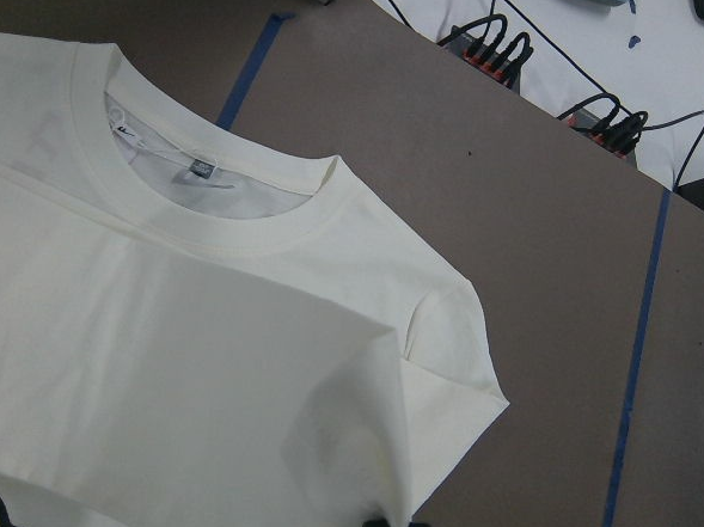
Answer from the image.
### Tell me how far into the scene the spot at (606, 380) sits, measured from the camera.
approximately 47.0 centimetres

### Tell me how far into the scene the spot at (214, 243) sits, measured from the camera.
approximately 36.6 centimetres

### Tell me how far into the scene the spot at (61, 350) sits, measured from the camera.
approximately 32.0 centimetres

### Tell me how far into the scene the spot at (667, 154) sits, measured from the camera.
approximately 69.8 centimetres

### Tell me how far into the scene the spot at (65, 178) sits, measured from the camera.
approximately 33.7 centimetres

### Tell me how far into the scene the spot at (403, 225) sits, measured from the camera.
approximately 42.3 centimetres

